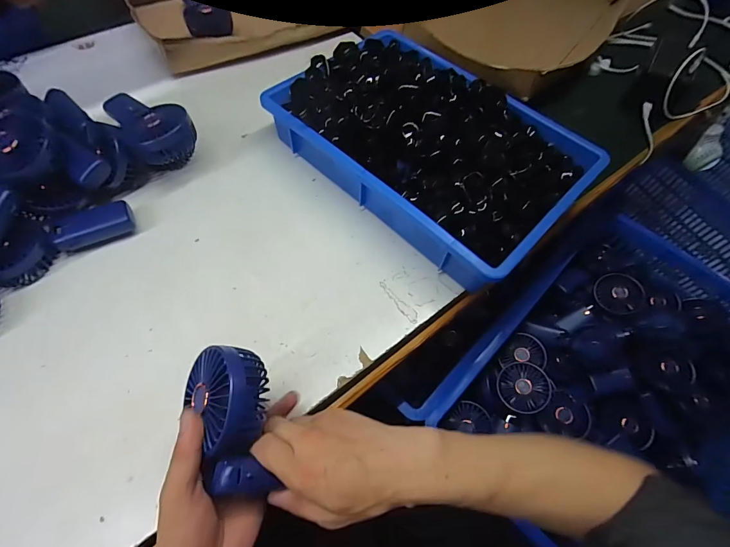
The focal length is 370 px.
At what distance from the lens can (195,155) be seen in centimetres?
58.6

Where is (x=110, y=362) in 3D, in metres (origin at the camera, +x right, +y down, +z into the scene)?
(-0.289, 0.101, 0.416)

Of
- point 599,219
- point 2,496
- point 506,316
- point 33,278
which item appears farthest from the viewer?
point 599,219

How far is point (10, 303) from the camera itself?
44.6 cm

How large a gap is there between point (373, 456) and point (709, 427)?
28.95 inches

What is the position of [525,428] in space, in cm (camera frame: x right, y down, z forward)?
(29.2, 28.2, 66.5)

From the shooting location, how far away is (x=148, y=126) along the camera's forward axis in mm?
487

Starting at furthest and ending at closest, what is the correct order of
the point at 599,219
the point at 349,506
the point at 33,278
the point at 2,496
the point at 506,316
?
1. the point at 599,219
2. the point at 506,316
3. the point at 33,278
4. the point at 2,496
5. the point at 349,506

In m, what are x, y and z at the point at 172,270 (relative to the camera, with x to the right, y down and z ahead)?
(-0.253, -0.004, 0.482)

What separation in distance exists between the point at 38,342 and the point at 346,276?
0.37 m

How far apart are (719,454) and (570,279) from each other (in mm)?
381

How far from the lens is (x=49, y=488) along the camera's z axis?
356 millimetres

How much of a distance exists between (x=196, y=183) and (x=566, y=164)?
0.56m

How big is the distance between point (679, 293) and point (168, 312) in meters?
0.98

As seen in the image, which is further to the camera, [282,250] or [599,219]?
[599,219]

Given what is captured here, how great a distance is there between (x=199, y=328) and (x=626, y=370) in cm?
76.8

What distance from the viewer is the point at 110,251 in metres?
0.49

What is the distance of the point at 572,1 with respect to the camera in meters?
0.93

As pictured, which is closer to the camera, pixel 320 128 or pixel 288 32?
pixel 320 128

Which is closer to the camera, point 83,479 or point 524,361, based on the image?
point 83,479

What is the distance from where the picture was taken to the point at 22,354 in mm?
415

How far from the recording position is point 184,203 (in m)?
0.54

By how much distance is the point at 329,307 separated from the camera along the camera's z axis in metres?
0.47
